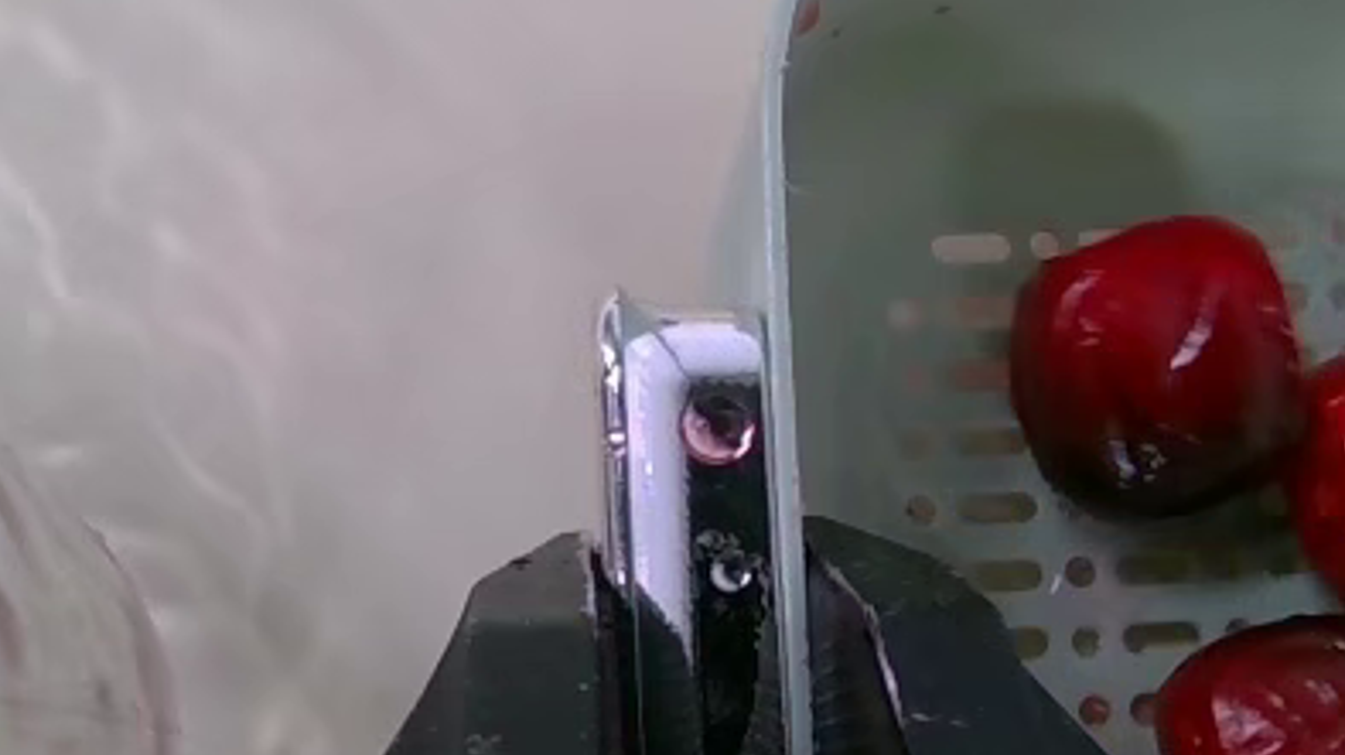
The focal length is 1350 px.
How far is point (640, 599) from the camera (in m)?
0.083
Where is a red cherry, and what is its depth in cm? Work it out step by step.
Pixel: (1155, 339)
Edges: (1018, 416), (1293, 325)
Apparent span = √((1293 − 1018)² + (416 − 325)²) = 290 px
Real span ≈ 2.6 cm
Distance from the camera = focal length × real span ÷ apparent span = 1350 × 2.6 ÷ 290 = 12.1 cm
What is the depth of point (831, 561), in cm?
8.4
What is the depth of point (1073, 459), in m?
0.130
